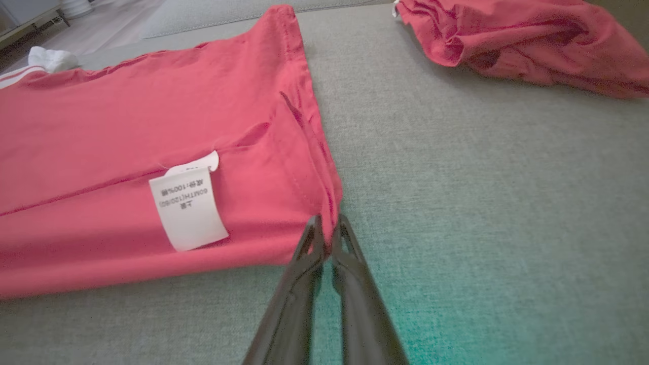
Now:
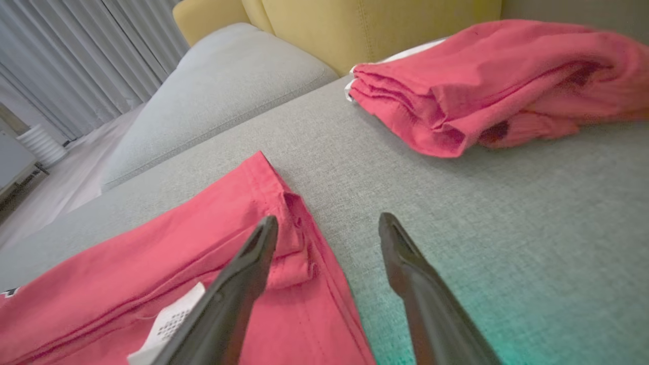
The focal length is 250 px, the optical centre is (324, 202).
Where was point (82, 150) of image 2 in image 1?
[109, 11]
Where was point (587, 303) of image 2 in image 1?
[490, 166]
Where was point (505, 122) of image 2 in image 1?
[498, 52]
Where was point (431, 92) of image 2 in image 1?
[454, 9]
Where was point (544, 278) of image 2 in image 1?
[472, 148]
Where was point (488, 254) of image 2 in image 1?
[444, 129]
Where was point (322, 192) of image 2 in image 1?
[346, 70]
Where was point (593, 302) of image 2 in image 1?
[494, 167]
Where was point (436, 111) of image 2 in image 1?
[453, 28]
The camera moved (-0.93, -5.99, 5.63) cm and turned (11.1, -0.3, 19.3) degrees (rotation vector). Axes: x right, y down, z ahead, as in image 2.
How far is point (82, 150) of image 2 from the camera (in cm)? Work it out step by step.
In image 1: (109, 11)
Lens distortion: too large to triangulate
Estimated depth: about 237.2 cm
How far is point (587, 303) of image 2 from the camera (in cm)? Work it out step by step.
In image 1: (490, 166)
Lens distortion: too large to triangulate
Estimated depth: about 8.6 cm
